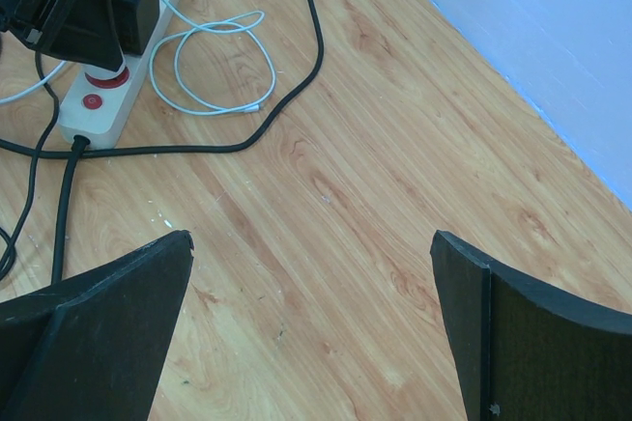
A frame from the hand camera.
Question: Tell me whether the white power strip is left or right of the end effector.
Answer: Left.

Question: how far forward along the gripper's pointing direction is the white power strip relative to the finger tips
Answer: Approximately 207 mm.

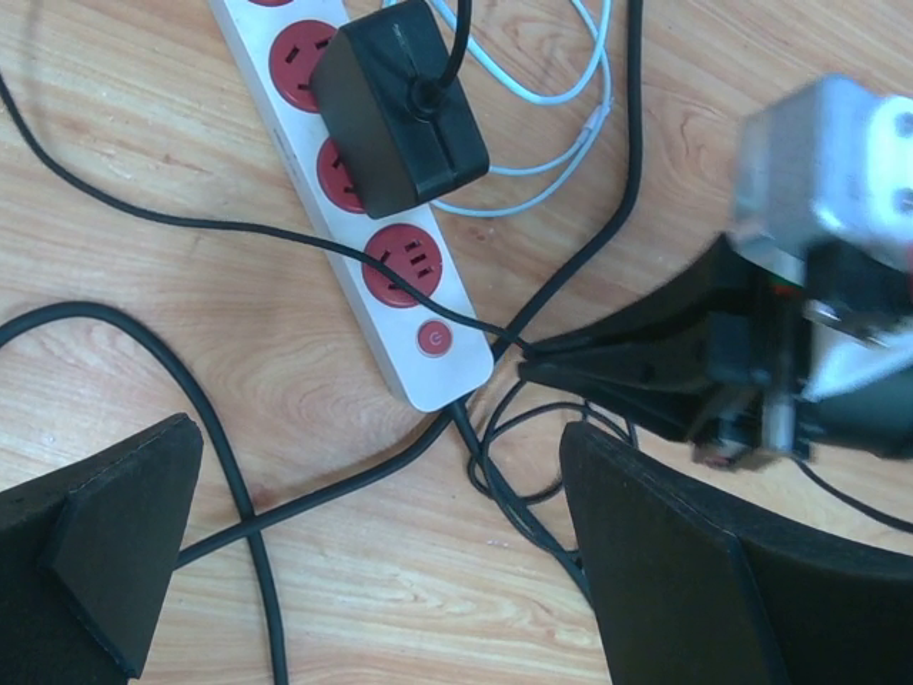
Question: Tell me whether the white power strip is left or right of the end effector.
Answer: Right.

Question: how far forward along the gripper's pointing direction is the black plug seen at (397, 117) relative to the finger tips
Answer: Approximately 102 mm.

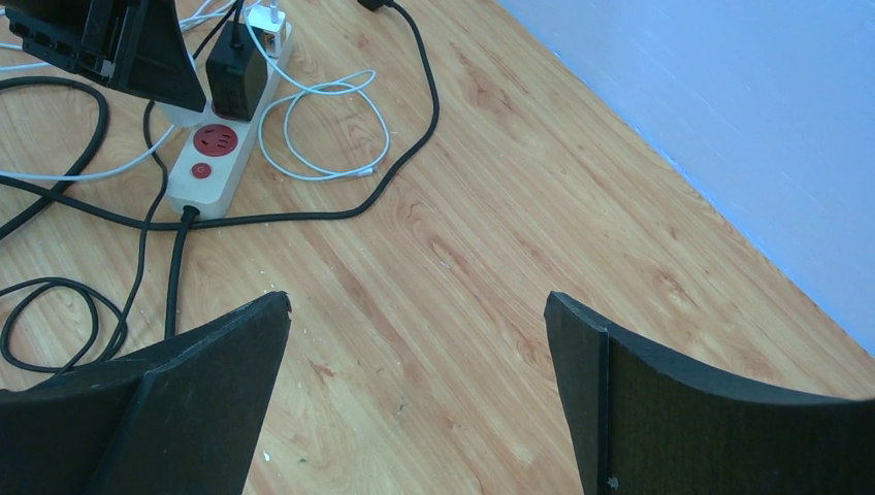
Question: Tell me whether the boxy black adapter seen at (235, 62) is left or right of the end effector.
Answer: Left.

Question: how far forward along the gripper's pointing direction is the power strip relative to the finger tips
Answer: Approximately 246 mm.

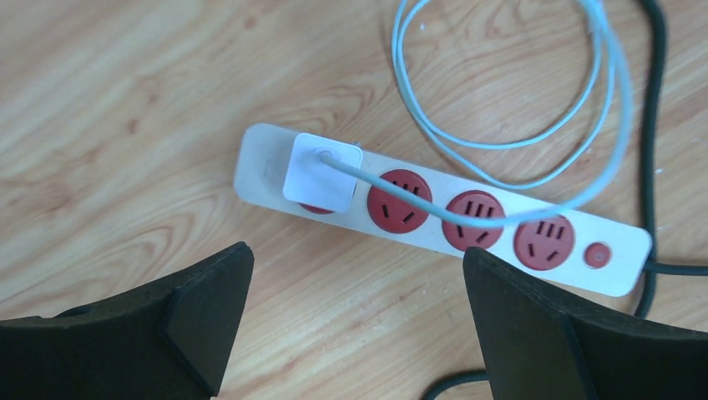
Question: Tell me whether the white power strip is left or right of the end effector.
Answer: Right.

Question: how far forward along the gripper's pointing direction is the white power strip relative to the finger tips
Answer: Approximately 41 mm.

